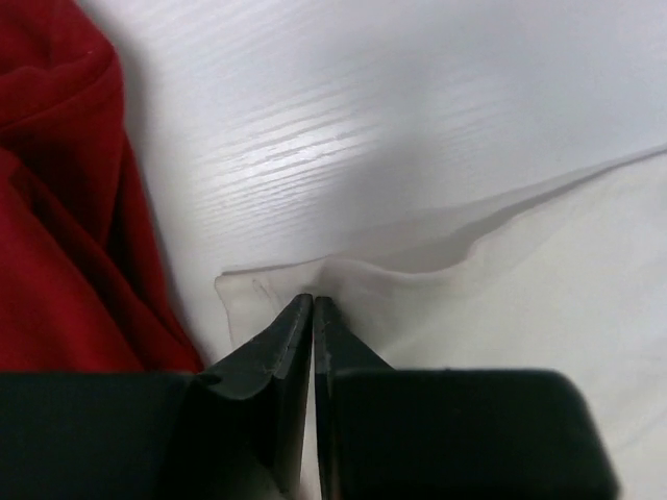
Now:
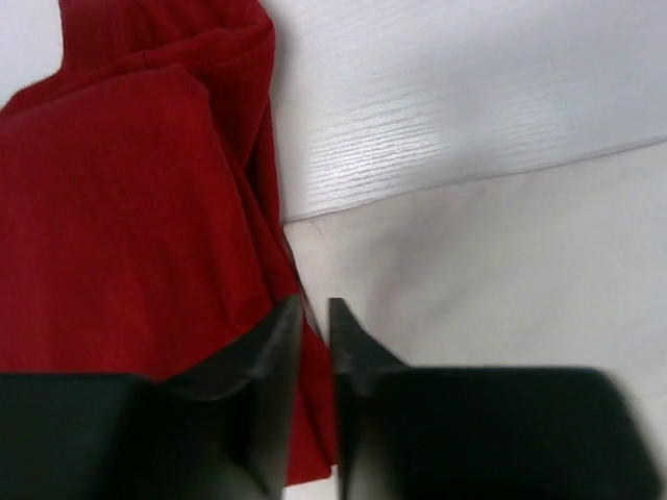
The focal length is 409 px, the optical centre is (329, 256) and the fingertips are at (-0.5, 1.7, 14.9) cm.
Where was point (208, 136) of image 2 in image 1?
[24, 223]
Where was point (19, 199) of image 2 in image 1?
out of view
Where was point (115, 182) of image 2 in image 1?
out of view
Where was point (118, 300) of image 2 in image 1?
out of view
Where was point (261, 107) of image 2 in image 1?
[113, 164]
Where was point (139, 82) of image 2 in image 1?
out of view
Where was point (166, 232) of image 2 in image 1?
out of view
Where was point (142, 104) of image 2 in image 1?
out of view
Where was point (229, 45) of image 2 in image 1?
[46, 89]
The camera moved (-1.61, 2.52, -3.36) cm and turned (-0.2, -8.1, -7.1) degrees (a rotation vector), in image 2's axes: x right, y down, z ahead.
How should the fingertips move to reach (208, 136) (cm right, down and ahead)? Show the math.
In image 1: (24, 223)
Lens distortion: small
Without the rotation = (24, 223) rotated by (0.2, 8.1, 7.1) degrees = (111, 194)
Disparity in x = 111 − 208 = -97 px
Pixels from centre = 111 − 329 = -218 px
Depth = (focal length × move right − pixels from centre × move ahead) / disparity = (409 × (-1.61) − (-218) × (-3.36)) / (-97) = (-658.49 − 732.48) / (-97) = -1390.97 / (-97) = 14.3 cm
Right of the camera = (x − centre x) × depth / focal length = (208 − 329) × 14.3 / 409 = -4.2 cm
Down from the camera = (y − centre y) × depth / focal length = (136 − 256) × 14.3 / 409 = -4.2 cm
Offset = (right, down, depth) − fingertips = (-4.2, -4.2, 14.3) − (-0.5, 1.7, 14.9) = (-3.7, -5.9, -0.6) cm
Between the fingers? no
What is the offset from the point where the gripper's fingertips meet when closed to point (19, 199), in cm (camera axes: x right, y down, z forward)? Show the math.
In image 1: out of view, so can't triangulate
Estimated depth ≈ 15.9 cm
Right of the camera ≈ -12.3 cm
Down from the camera ≈ -2.3 cm
Offset = (right, down, depth) − fingertips = (-12.3, -2.3, 15.9) − (-0.5, 1.7, 14.9) = (-11.8, -4.0, 1.0) cm
Between the fingers? no
